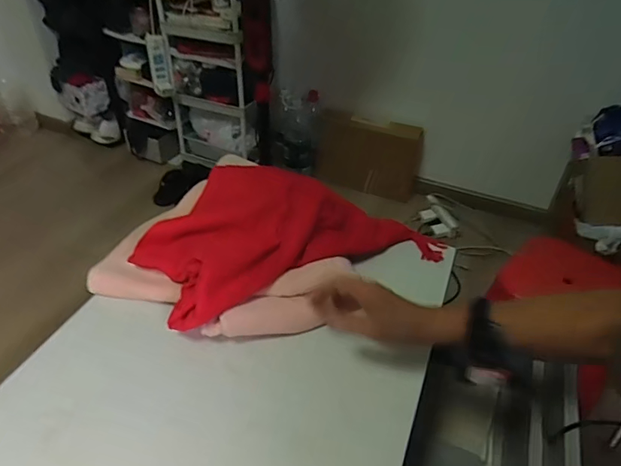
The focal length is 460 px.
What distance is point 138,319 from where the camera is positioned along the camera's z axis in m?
0.667

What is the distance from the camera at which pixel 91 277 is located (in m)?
0.702

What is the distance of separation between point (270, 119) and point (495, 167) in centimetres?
75.9

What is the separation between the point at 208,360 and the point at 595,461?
0.840 metres

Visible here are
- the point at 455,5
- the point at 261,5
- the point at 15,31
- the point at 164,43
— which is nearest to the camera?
the point at 455,5

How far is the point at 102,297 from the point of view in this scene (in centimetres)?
68.8

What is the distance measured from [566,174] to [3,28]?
75.05 inches

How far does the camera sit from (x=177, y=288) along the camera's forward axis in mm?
670

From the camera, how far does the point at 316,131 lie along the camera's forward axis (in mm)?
1586

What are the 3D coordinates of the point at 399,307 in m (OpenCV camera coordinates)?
(0.101, 0.084, 0.524)

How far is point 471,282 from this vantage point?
1.335 m

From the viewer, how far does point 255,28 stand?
1.164m

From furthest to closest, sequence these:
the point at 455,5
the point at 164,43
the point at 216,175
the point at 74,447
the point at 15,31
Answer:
the point at 15,31 → the point at 164,43 → the point at 455,5 → the point at 216,175 → the point at 74,447

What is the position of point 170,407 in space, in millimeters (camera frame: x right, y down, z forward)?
(-178, 222, 587)

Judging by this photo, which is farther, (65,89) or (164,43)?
(65,89)

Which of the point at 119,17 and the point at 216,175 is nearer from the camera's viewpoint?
the point at 216,175

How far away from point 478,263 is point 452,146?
0.384 meters

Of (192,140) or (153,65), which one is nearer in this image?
(153,65)

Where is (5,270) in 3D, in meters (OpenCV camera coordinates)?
(-0.880, 0.107, 1.336)

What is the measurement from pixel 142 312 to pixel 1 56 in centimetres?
153.1

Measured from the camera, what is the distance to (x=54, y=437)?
0.557 m

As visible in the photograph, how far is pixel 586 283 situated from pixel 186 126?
133.0 cm

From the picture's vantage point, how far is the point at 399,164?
158.6 cm
